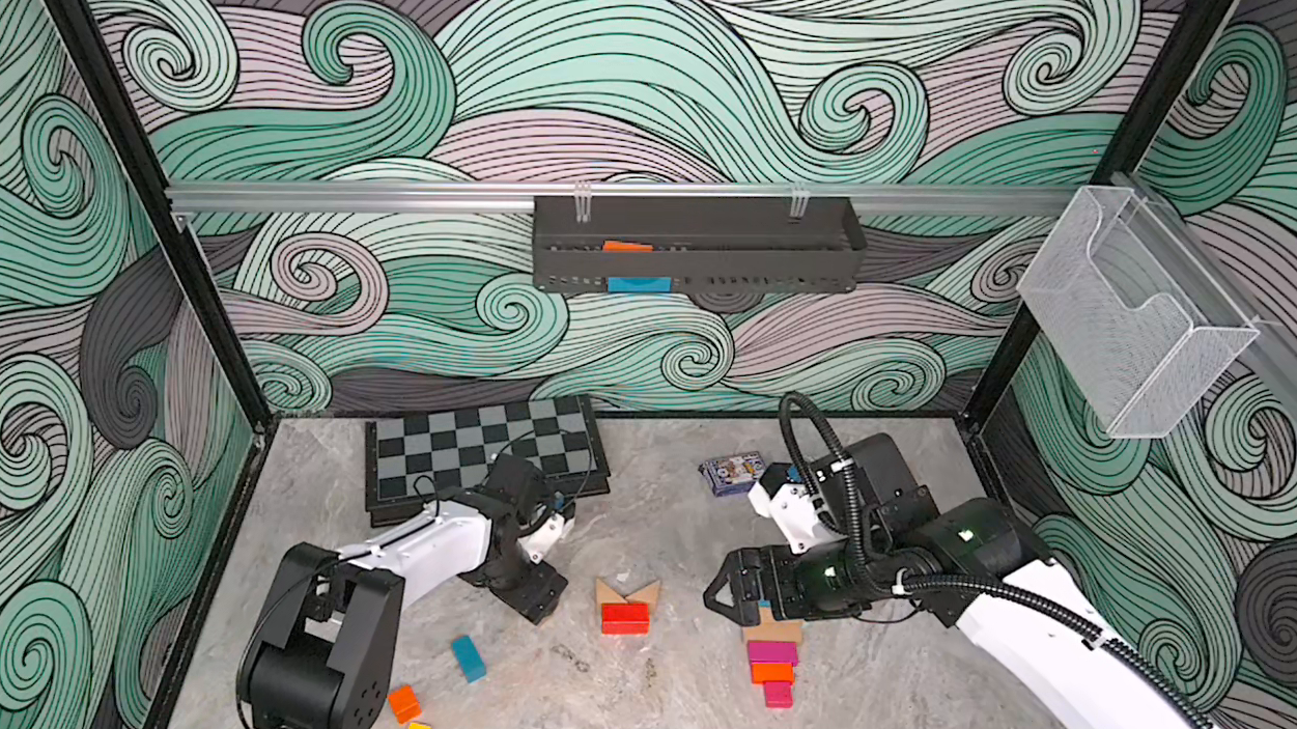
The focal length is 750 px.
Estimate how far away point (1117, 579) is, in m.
0.962
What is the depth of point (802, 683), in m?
0.944
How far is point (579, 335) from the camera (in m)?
1.165
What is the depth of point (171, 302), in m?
1.030
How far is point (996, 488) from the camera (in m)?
1.206
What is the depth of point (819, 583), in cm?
63.1
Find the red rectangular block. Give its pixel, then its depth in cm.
(617, 618), 98.3 cm
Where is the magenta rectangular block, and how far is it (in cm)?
(769, 650), 95.7 cm
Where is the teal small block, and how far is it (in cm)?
(473, 665), 94.0 cm
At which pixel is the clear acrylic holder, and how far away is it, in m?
(1129, 310), 0.795 m
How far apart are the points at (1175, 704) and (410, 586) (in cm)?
50.8
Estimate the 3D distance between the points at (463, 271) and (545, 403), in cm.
24.5
